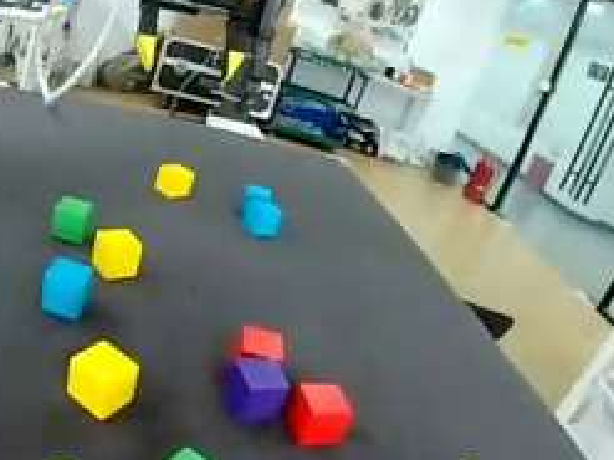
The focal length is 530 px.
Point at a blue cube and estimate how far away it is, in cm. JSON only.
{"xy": [68, 279], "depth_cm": 35.0}
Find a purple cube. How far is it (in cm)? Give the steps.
Position in the image: (257, 381)
Opposite edges: (227, 390), (289, 390)
Apparent size = 289 - 227 = 62 px
Actual size ≈ 4.0 cm
Distance = focal length * actual size / apparent size = 530 * 4.0 / 62 = 34.2 cm
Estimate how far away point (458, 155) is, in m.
4.779
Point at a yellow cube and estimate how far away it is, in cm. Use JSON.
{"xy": [103, 379], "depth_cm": 28.3}
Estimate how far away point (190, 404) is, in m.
0.335
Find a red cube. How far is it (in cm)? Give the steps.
Position in the image: (316, 406)
Opposite edges: (289, 414), (354, 414)
Apparent size = 354 - 289 = 65 px
Actual size ≈ 4.2 cm
Distance = focal length * actual size / apparent size = 530 * 4.2 / 65 = 34.2 cm
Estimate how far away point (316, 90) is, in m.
4.672
